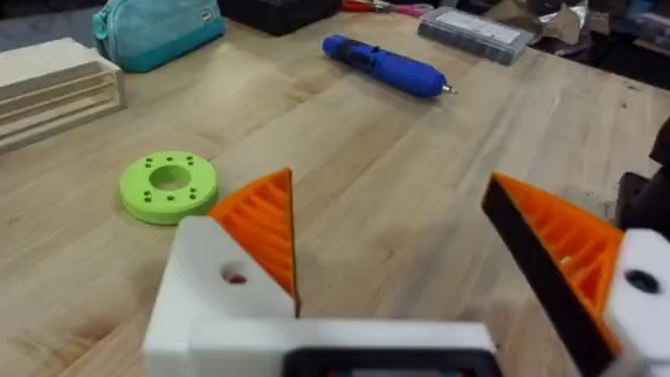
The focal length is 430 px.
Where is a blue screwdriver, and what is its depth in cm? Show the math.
Position in the image: (408, 74)
Edges: (323, 45), (455, 91)
Apparent size = √((455 − 323)² + (91 − 45)²) = 140 px
Physical size ≈ 21.8 cm
Distance from the camera = focal length × physical size / apparent size = 430 × 21.8 / 140 = 67.0 cm
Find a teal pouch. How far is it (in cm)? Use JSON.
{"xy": [159, 19], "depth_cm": 60.0}
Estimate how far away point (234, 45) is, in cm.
70.8
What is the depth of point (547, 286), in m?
0.16
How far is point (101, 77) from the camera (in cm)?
48.9
